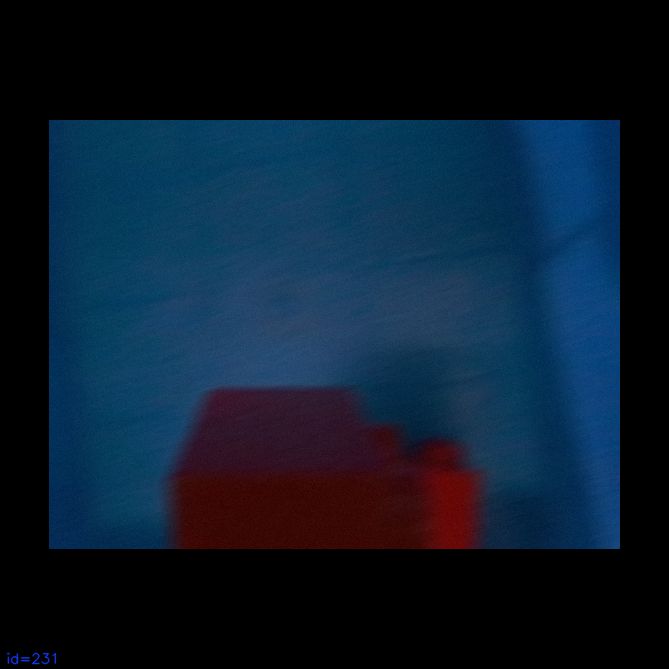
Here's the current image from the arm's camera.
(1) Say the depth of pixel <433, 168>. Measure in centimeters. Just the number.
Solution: 18.6
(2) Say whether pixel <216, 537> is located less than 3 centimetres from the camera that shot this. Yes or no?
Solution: No.
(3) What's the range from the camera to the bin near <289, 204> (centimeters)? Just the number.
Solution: 18.8
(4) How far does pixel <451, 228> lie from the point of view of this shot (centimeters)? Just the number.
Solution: 18.4
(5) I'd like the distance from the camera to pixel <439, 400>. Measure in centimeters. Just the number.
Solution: 18.1
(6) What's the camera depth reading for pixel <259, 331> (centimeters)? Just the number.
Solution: 18.6
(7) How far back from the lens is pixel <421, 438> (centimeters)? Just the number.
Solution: 18.0
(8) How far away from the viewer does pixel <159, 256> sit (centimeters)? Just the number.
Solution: 19.0
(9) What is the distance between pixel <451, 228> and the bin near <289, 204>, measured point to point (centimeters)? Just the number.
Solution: 4.4
